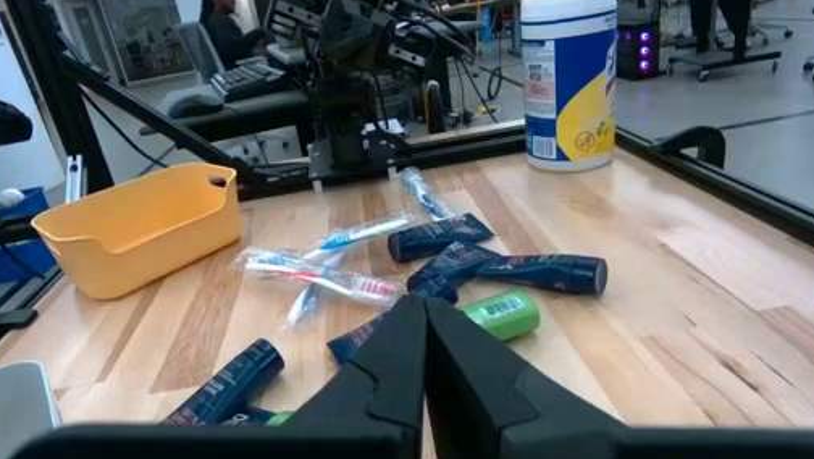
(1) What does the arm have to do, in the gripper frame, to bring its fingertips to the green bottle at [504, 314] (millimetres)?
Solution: Right by 80 millimetres, down by 130 millimetres and forward by 228 millimetres
